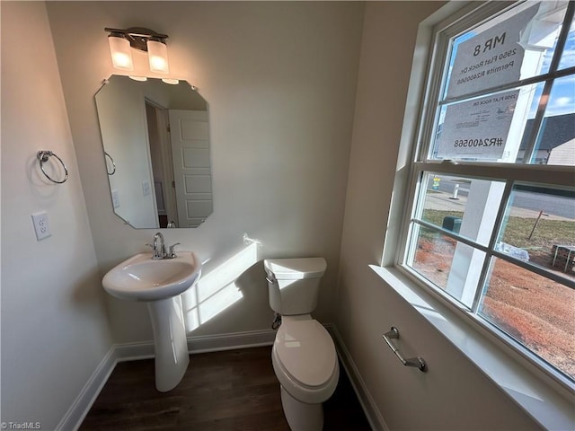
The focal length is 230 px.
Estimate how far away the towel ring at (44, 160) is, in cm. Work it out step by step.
Edge pixels: (41, 150), (62, 183)
Actual size ≈ 19.3 cm
Size in pixels = √((62 − 41)² + (183 − 150)²) = 39 px
Distance = focal length × actual size ÷ size in pixels = 230 × 19.3 ÷ 39 = 113.8 cm
